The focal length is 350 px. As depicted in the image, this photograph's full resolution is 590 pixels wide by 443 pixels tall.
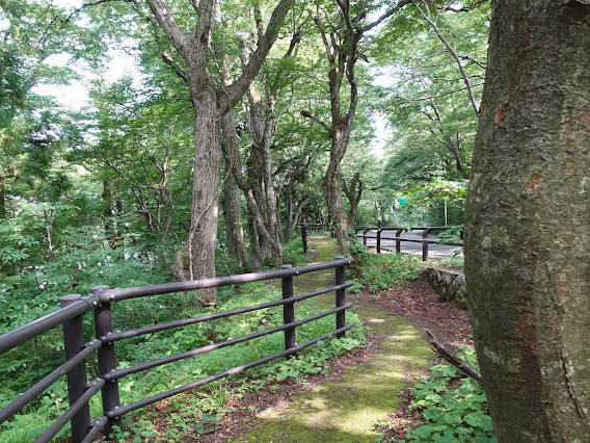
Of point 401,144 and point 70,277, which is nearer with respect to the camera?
point 70,277

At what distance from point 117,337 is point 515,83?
2588 mm

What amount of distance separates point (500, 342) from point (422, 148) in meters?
20.8

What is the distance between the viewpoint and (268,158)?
10725 mm

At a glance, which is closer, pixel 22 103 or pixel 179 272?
pixel 179 272

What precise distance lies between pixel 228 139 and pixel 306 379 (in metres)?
6.88

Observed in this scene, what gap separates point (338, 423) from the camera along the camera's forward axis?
8.69 ft

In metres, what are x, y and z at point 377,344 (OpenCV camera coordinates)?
(1.03, 1.53, 4.36)

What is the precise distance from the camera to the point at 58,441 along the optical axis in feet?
7.93

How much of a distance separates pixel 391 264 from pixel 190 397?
6.58m

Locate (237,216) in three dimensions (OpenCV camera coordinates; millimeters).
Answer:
(-1918, -159, 11917)

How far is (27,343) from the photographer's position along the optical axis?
572 cm

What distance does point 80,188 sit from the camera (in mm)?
16242

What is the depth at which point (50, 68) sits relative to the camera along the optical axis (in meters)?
11.9

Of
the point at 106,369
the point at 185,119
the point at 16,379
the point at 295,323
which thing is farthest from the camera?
the point at 185,119

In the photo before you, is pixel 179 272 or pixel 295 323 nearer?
pixel 295 323

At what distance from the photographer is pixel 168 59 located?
811 centimetres

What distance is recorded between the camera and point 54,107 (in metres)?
11.1

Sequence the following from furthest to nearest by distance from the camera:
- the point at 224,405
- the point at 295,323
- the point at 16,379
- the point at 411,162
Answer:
the point at 411,162 > the point at 16,379 > the point at 295,323 > the point at 224,405

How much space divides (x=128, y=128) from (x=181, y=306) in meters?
6.42

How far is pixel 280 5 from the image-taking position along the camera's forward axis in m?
5.77

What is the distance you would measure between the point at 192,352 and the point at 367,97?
40.5 ft

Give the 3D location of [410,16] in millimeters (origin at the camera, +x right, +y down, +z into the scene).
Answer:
(2469, -4363, 7419)
